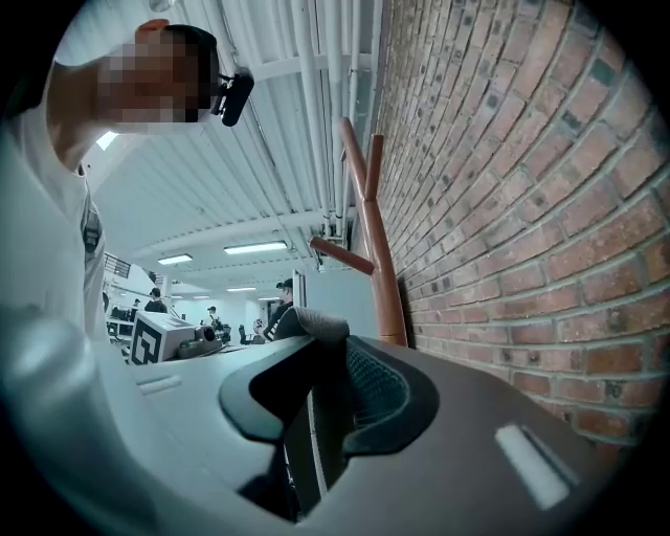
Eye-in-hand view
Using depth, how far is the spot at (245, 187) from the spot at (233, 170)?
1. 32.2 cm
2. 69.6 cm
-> 1. 32.2 cm
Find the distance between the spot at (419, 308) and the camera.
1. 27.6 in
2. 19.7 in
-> 1. 27.6 in
